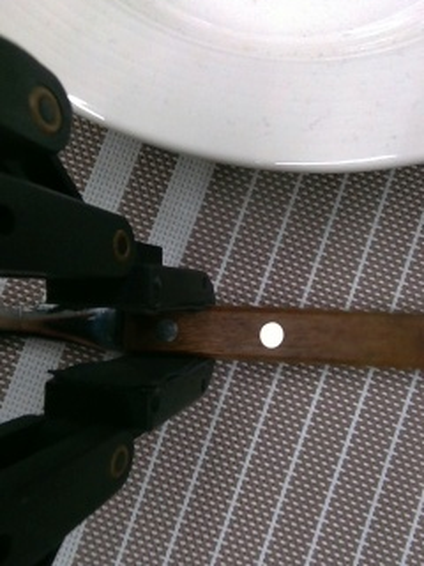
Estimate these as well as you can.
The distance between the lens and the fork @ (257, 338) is 88 mm.
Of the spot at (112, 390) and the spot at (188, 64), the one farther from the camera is the spot at (188, 64).
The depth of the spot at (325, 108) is 88 mm.
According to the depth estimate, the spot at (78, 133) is 121 mm from the camera.
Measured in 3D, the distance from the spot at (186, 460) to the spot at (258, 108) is 98 mm.
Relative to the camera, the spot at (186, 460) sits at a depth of 113 mm.
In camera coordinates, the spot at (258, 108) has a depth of 89 mm.
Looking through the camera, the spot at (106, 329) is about 89 mm away.
